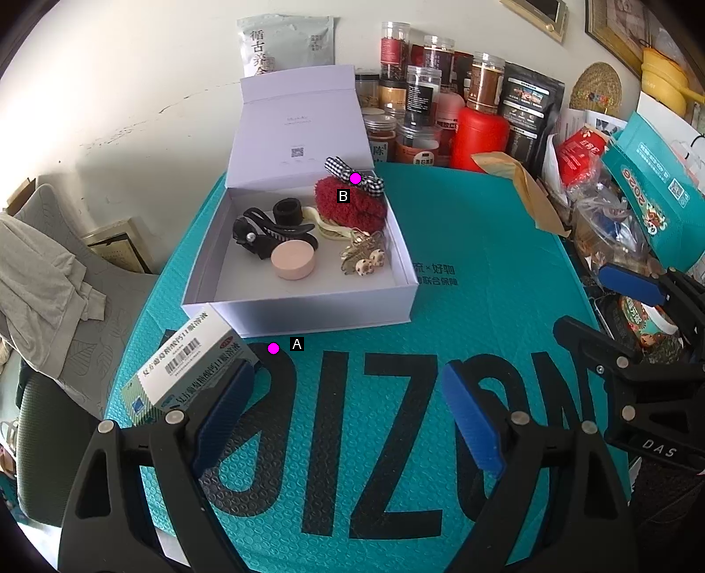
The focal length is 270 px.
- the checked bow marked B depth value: 334 mm
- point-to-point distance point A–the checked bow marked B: 231 mm
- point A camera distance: 261 mm
